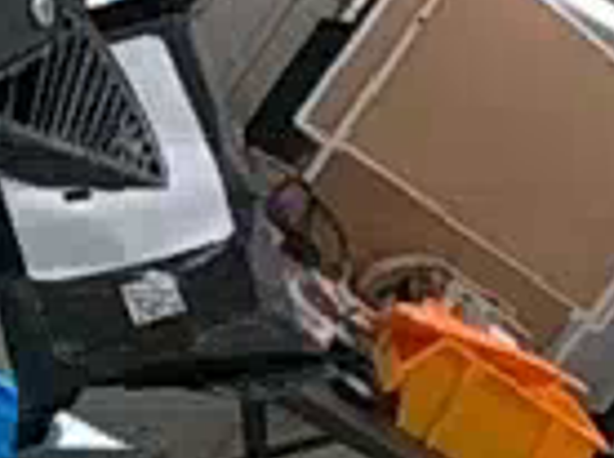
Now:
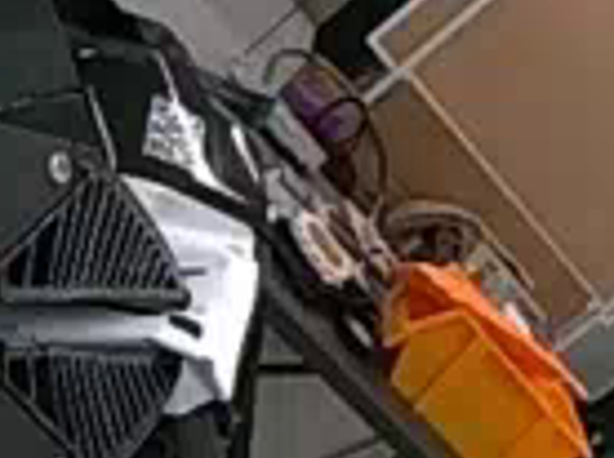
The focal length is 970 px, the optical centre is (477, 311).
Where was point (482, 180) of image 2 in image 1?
[438, 224]
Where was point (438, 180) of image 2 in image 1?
[397, 235]
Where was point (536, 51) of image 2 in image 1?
[456, 90]
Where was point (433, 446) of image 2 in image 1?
out of view
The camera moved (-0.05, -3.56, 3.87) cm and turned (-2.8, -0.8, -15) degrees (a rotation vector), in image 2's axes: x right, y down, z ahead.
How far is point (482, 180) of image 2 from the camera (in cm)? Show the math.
Same point in image 1: (438, 224)
Lens distortion: small
With the camera's turn undone = (438, 224) rotated by (2.8, 0.8, 15) degrees = (481, 171)
Shift in y = 171 − 180 = -9 px, too small to triangulate
Estimated depth ≈ 343.2 cm
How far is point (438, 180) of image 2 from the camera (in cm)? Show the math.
Same point in image 1: (397, 235)
Lens distortion: small
With the camera's turn undone = (397, 235) rotated by (2.8, 0.8, 15) degrees = (439, 171)
Shift in y = 171 − 180 = -9 px, too small to triangulate
Estimated depth ≈ 340.6 cm
